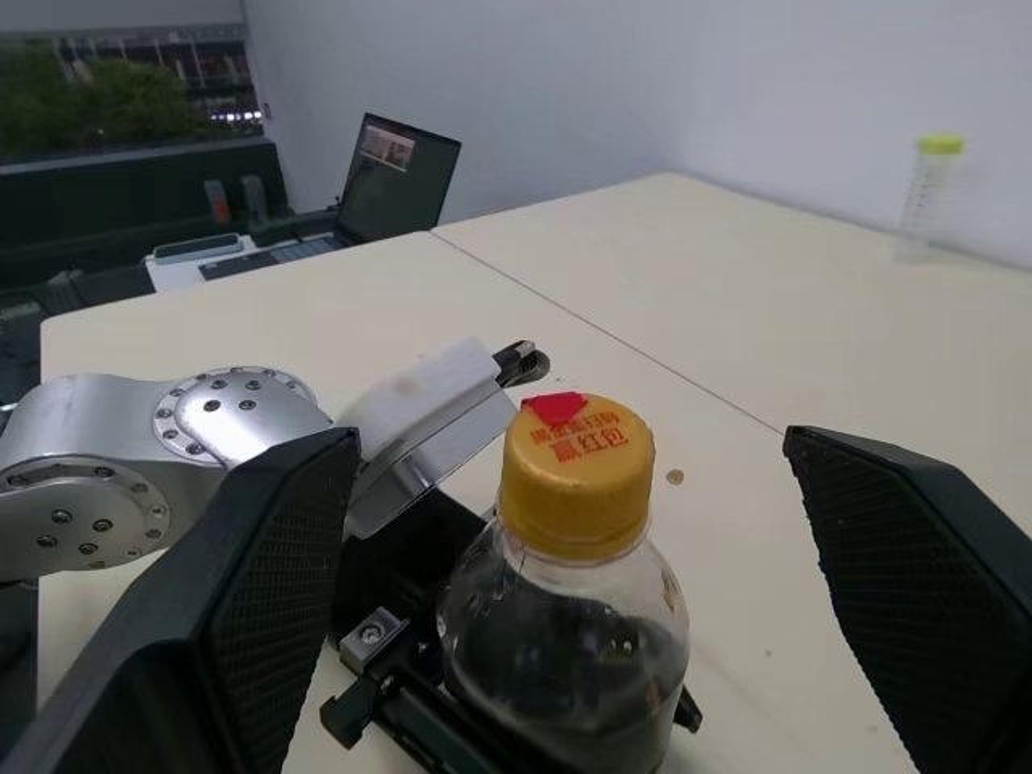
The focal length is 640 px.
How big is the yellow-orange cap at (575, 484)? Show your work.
Real size ~ 3.2 cm
Edges: (568, 558), (584, 394)
Size in pixels = sqrt((584 - 568)**2 + (558 - 394)**2) = 165 px
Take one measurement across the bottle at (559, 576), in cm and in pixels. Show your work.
Real size ~ 5.3 cm
Edges: (466, 554), (684, 606)
Size in pixels = sqrt((684 - 466)**2 + (606 - 554)**2) = 224 px
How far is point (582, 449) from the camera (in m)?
0.12
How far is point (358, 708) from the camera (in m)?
0.18
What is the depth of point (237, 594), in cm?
6.1
